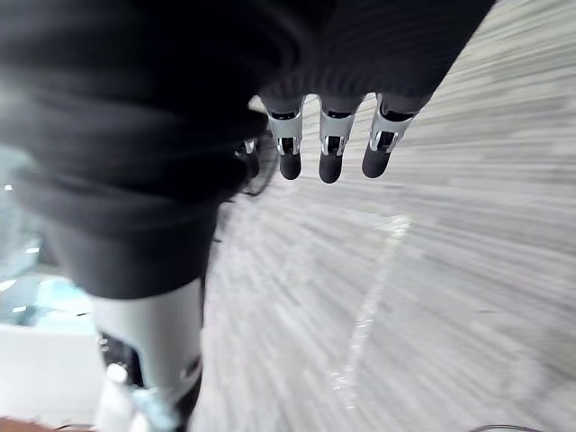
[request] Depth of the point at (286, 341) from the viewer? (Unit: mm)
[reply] 1292 mm
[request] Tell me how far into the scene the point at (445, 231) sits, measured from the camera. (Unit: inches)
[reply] 27.1 in
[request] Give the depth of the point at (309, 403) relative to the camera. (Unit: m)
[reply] 1.033 m
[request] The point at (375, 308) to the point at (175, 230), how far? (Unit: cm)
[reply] 89.0 cm
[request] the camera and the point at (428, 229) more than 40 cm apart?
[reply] yep
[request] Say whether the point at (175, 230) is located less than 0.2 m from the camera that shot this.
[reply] yep
